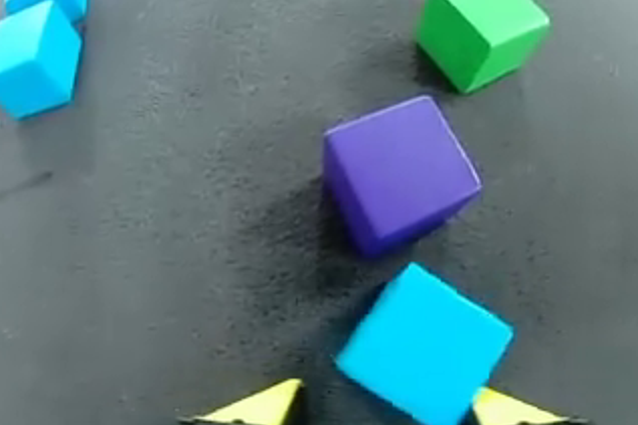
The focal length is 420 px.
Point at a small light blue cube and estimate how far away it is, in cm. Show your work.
Position in the image: (429, 347)
Opposite edges: (390, 402), (461, 295)
Span in pixels = √((461 - 390)² + (402 - 295)²) = 128 px
True span ≈ 2.8 cm
Distance from the camera = focal length · true span / span in pixels = 420 · 2.8 / 128 = 9.2 cm
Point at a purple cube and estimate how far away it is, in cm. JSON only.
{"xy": [397, 168], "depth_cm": 10.1}
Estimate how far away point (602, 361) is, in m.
0.126
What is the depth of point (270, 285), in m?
0.120
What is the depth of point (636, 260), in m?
0.138
